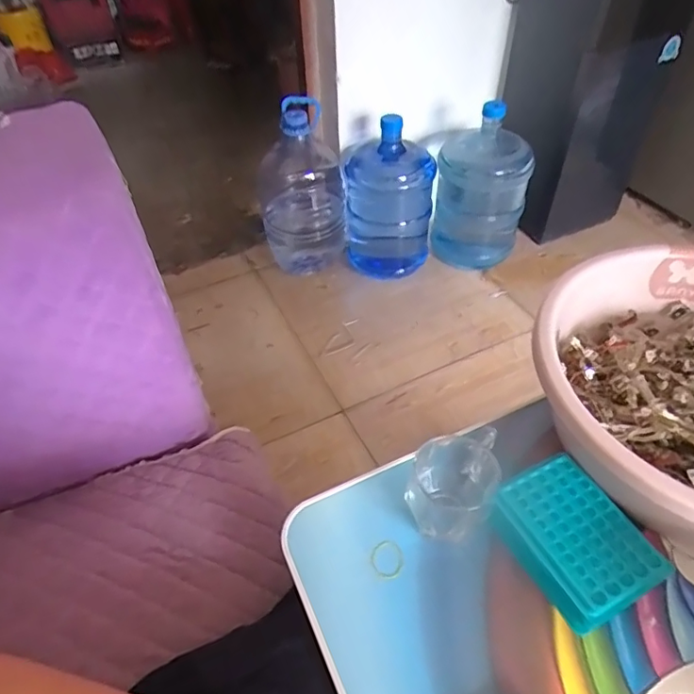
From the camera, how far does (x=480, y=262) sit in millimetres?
1559

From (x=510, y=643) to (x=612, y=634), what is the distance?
0.085 m

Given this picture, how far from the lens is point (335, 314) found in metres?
1.435

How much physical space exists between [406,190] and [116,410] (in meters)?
0.977

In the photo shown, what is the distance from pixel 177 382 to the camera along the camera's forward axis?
2.138 feet

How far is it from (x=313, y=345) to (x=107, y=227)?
865mm

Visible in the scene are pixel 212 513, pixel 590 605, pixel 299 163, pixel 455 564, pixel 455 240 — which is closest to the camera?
pixel 590 605

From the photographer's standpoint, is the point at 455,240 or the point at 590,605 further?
the point at 455,240

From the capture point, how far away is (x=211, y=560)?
0.573m

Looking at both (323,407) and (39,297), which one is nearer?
(39,297)

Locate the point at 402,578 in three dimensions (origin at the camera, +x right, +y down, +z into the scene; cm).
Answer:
(5.1, 21.2, 48.4)

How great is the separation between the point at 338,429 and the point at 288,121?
802 millimetres

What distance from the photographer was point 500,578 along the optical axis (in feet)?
1.540

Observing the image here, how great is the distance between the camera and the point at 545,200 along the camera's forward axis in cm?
152.8

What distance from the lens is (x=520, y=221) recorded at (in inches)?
60.00

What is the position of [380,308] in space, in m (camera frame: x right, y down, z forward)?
(0.092, -0.105, 1.454)

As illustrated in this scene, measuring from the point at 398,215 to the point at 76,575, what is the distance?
1.134 metres

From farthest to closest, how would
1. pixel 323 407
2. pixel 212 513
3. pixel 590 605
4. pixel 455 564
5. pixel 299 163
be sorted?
pixel 299 163 → pixel 323 407 → pixel 212 513 → pixel 455 564 → pixel 590 605

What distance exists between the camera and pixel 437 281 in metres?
1.539

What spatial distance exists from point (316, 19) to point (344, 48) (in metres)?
0.221

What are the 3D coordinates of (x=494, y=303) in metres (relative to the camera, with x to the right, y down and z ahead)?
(0.414, -0.123, 1.481)

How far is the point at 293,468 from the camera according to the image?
118.0 cm

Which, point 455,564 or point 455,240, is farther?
point 455,240
